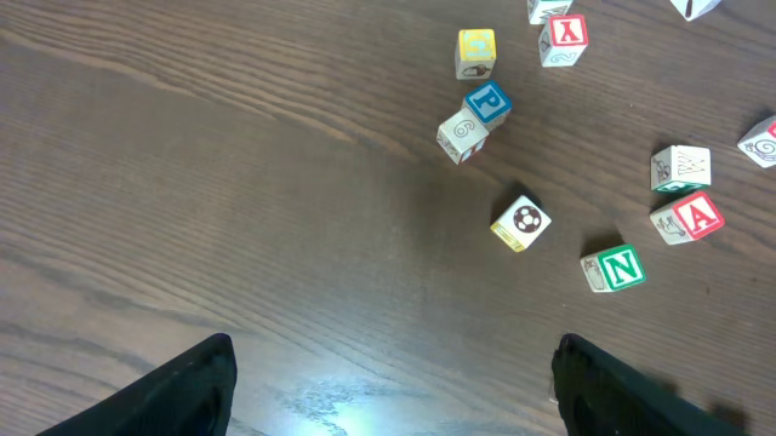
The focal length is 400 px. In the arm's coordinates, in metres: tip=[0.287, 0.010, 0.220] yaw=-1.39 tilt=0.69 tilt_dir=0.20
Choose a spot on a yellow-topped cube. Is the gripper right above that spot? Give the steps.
Yellow-topped cube: pixel (475, 50)
Going straight down, the gripper lands at: (393, 325)
Error right in the picture ≈ 0.068 m
Error up in the picture ≈ 0.228 m
Picture right, in the arm's axes = (cos(yaw), sin(yaw)) = (cos(-1.39), sin(-1.39)) = (0.180, -0.984)
Picture up, in the arm's axes = (-sin(yaw), cos(yaw)) = (0.984, 0.180)
Move = error right × picture right + error up × picture up = 0.068 × (0.180, -0.984) + 0.228 × (0.984, 0.180) = (0.237, -0.026) m
Target = tip + move = (0.287, 0.010) + (0.237, -0.026) = (0.524, -0.016) m
Length of the move = √(0.237² + (-0.026)²) = 0.238 m
Lined up (within 0.02 m)? 0.238 ≥ 0.02, so no
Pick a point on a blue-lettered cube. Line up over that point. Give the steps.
Blue-lettered cube: pixel (486, 102)
Going straight down, the gripper lands at: (393, 325)
Error right in the picture ≈ 0.076 m
Error up in the picture ≈ 0.180 m
Picture right, in the arm's axes = (cos(yaw), sin(yaw)) = (cos(-1.39), sin(-1.39)) = (0.180, -0.984)
Picture up, in the arm's axes = (-sin(yaw), cos(yaw)) = (0.984, 0.180)
Move = error right × picture right + error up × picture up = 0.076 × (0.180, -0.984) + 0.180 × (0.984, 0.180) = (0.191, -0.042) m
Target = tip + move = (0.287, 0.010) + (0.191, -0.042) = (0.478, -0.032) m
Length of the move = √(0.191² + (-0.042)²) = 0.196 m
Lined up already (within 0.02 m)? 0.196 ≥ 0.02, so no
